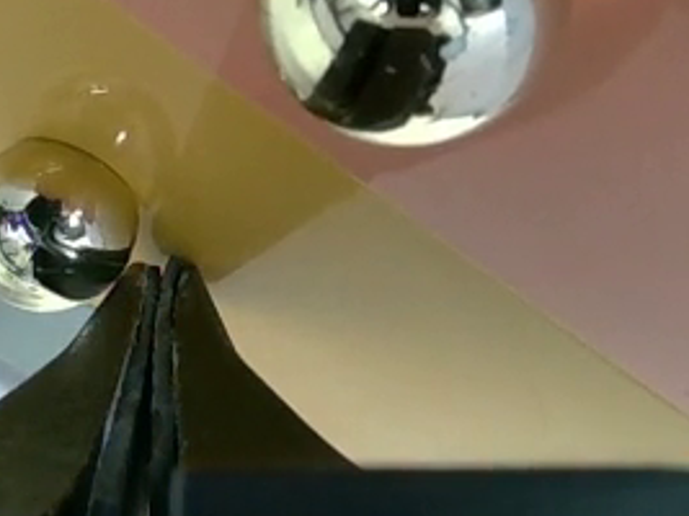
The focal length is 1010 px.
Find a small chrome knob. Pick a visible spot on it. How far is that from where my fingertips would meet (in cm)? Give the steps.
Where the fingertips would meet: pixel (161, 290), depth ≈ 14.9 cm
Small chrome knob: pixel (52, 225), depth ≈ 13.0 cm
Forward = object depth − fingertip depth = 13.0 − 14.9 = -1.9 cm
Right of the fingertips ≈ -1.3 cm
Down from the fingertips ≈ -1.0 cm
Straight-line distance = √(forward² + right² + down²) = √((-1.9)² + (-1.3)² + (-1.0)²) = 2.5 cm
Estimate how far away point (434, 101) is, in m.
0.077
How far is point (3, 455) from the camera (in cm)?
7.9
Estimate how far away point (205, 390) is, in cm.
9.6
